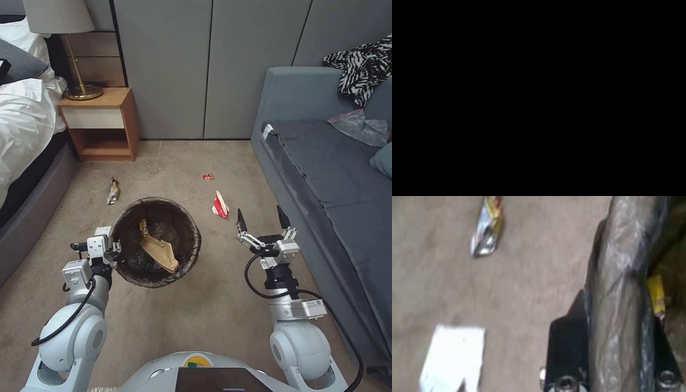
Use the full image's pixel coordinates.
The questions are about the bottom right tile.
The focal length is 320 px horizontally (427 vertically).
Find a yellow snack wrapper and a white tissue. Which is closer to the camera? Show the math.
Yellow snack wrapper: pixel (487, 223), depth: about 77.1 cm
White tissue: pixel (453, 371), depth: about 56.8 cm
Comparison: 56.8 < 77.1
Answer: white tissue
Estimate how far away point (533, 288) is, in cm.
70.4
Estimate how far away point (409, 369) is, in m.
0.563
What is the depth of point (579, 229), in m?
0.833
